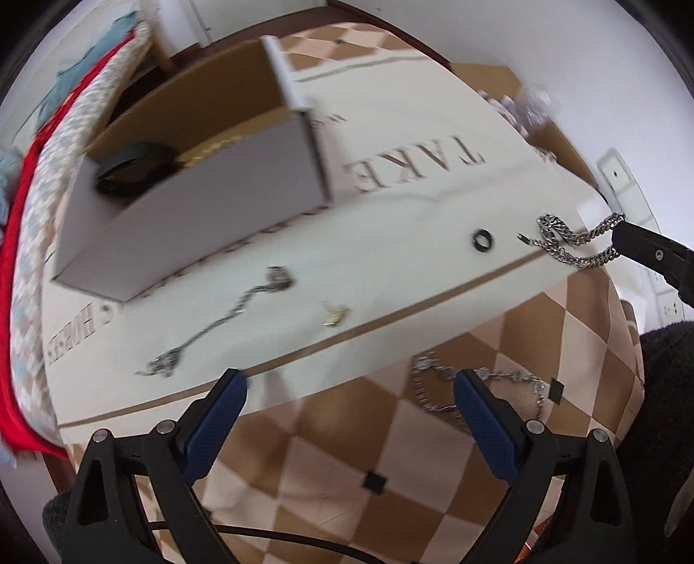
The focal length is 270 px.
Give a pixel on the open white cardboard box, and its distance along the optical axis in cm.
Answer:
(191, 191), 9.6 cm

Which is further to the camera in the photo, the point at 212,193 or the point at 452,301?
the point at 452,301

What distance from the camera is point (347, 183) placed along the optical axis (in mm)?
155

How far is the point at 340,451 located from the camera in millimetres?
124

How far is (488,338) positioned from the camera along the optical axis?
0.429ft

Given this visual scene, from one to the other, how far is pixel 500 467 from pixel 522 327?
0.303 feet

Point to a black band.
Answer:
(134, 167)

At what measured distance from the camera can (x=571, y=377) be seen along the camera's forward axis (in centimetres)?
12.0

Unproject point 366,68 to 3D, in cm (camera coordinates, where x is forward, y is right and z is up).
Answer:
(18.4, 1.6, 21.3)

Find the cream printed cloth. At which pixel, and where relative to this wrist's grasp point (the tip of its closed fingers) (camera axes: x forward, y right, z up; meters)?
(390, 243), offset (0.014, 0.023, 0.063)

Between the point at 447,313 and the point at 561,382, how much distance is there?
93 mm

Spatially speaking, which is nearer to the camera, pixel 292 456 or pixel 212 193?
pixel 212 193

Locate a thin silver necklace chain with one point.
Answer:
[217,321]

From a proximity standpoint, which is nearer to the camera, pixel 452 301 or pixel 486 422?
pixel 486 422

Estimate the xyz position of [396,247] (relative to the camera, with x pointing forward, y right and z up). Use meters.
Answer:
(0.144, 0.026, 0.026)

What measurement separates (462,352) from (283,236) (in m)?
0.120

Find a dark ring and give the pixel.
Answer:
[482,240]

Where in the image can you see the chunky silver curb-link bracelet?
(574, 240)

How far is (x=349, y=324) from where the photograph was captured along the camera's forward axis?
13.7 centimetres

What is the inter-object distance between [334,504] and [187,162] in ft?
0.872

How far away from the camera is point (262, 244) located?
0.494ft

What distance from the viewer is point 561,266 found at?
0.135 metres

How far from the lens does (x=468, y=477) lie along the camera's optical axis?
114 mm
